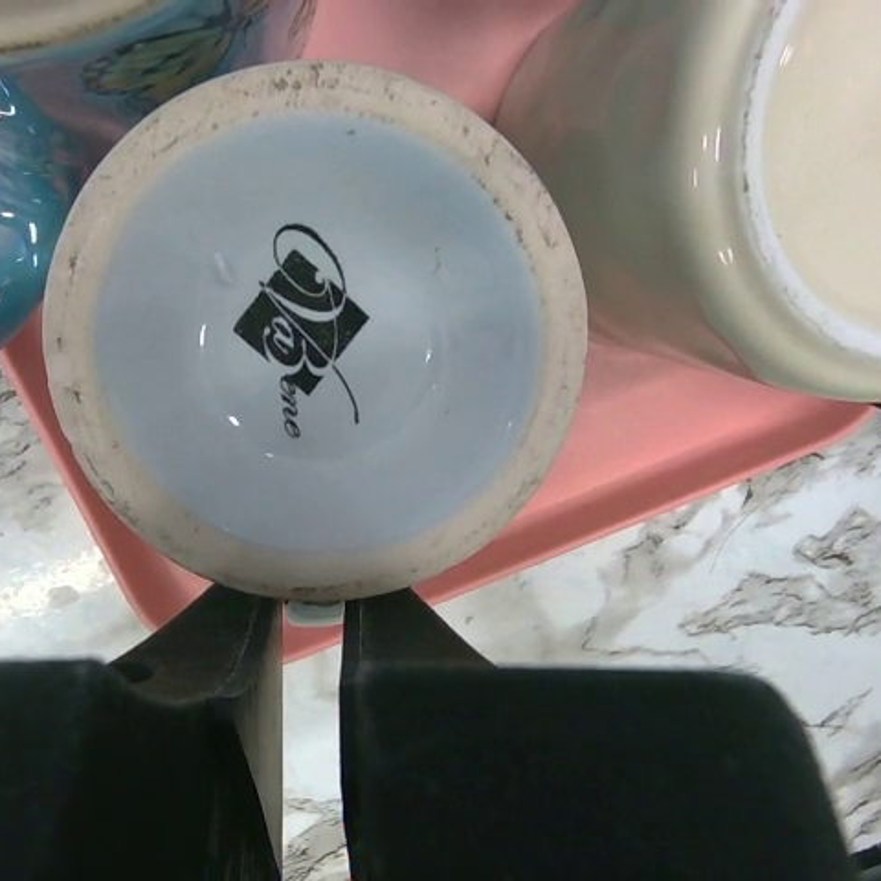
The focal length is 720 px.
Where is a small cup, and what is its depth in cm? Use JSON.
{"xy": [316, 320], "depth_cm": 9.1}
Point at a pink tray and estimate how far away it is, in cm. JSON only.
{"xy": [667, 432], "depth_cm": 20.0}
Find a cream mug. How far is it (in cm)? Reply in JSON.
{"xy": [733, 155], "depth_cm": 9.8}
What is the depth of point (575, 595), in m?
0.215
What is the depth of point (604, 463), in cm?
20.1
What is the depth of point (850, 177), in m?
0.101
